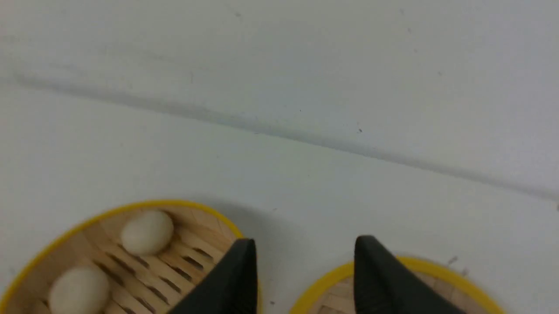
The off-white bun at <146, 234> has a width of 53 mm.
